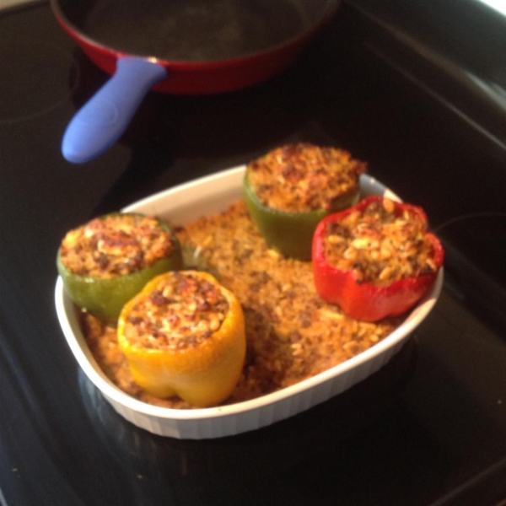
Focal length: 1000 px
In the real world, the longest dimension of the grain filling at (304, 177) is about 8.6 cm.
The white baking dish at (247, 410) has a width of 22.3 cm.
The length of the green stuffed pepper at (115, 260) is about 8.2 cm.
